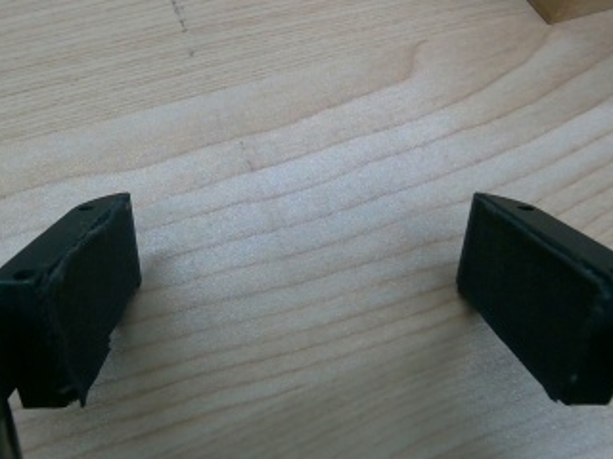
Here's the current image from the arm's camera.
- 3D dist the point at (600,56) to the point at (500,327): 11.3 cm.
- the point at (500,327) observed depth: 8.4 cm.
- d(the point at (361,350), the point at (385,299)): 1.4 cm.
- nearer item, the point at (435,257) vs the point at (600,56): The point at (435,257).
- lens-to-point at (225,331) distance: 9.6 cm.
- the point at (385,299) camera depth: 10.3 cm.
